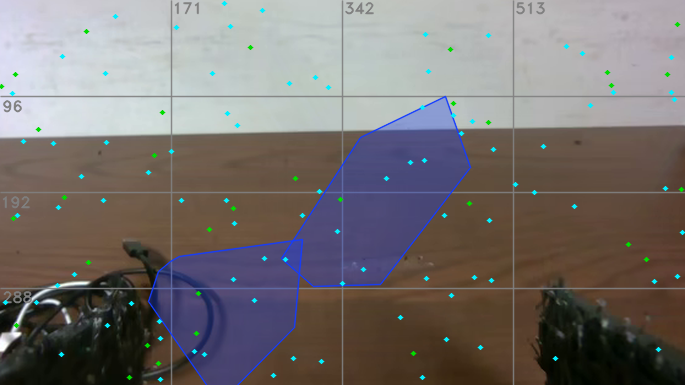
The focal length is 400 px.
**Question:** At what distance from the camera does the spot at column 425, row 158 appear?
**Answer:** 0.531 metres

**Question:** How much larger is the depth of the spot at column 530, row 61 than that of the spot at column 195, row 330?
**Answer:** 0.269 metres

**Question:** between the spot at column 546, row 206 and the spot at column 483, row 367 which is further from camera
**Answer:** the spot at column 546, row 206

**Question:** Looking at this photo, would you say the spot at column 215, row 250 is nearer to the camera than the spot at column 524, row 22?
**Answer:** yes

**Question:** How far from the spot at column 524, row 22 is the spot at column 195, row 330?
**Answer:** 0.552 metres

